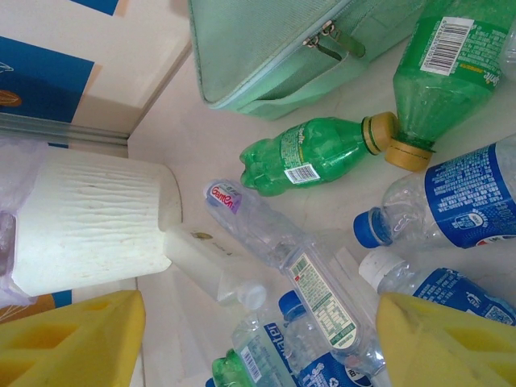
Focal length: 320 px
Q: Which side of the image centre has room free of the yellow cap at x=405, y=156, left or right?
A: left
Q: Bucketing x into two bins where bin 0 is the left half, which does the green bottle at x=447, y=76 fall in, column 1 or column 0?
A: column 1
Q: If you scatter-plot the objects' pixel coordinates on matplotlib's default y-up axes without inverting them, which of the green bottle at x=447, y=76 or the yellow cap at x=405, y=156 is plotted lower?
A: the green bottle
